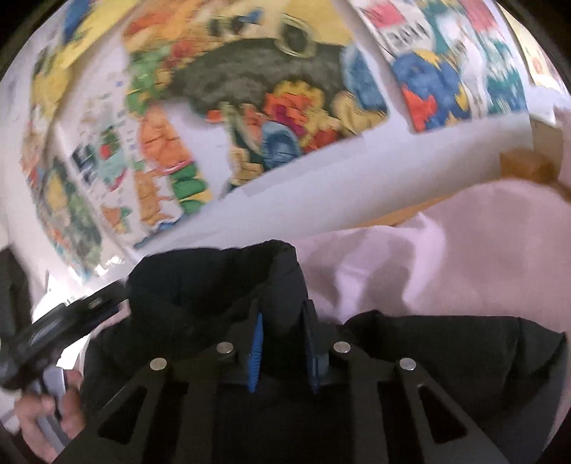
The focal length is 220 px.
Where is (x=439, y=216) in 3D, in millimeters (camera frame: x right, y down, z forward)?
(154, -31, 174)

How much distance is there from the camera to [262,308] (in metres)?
0.110

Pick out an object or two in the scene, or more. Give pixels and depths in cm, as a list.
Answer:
- sheet [446,271]: 13.7 cm

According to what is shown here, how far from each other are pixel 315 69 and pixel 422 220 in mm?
201

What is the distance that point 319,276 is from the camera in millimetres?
201

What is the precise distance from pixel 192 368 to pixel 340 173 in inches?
10.63

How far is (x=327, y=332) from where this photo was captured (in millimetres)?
87

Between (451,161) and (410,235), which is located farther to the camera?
(451,161)

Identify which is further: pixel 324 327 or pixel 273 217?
pixel 273 217

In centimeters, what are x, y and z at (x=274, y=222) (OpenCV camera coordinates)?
(-1.0, -3.8, 32.9)

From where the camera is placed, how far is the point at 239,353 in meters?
0.074

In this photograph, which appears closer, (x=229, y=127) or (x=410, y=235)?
(x=410, y=235)

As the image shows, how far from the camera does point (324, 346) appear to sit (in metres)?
0.077

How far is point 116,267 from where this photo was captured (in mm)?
476

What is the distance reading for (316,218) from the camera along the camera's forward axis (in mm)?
314

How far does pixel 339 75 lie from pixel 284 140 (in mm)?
109

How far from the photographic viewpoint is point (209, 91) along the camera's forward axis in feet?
0.705
